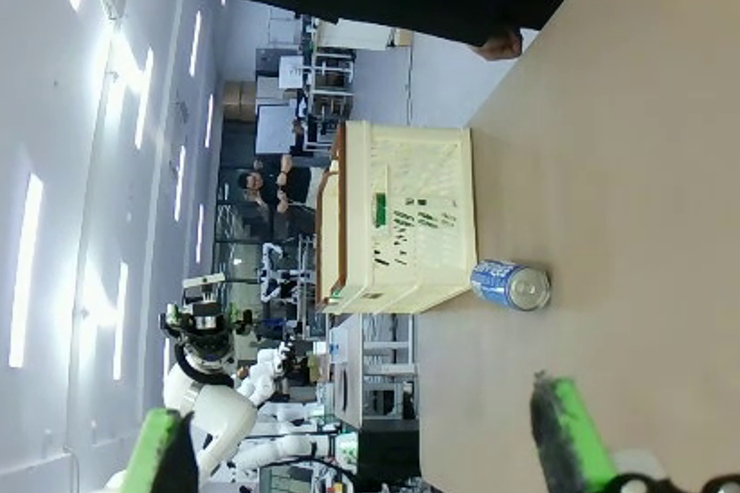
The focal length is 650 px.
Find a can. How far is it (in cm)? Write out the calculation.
Position in the image: (512, 285)
Endpoints: (506, 304), (516, 262)
Apparent size = sqrt((516 - 506)^2 + (304 - 262)^2) = 43 px
Real size: about 4.5 cm
Depth = focal length * real size / apparent size = 650 * 4.5 / 43 = 68.0 cm
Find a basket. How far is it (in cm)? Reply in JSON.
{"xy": [397, 195], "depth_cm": 85.4}
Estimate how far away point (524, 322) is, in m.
0.726
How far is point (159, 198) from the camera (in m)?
4.600
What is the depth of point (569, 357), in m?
0.597
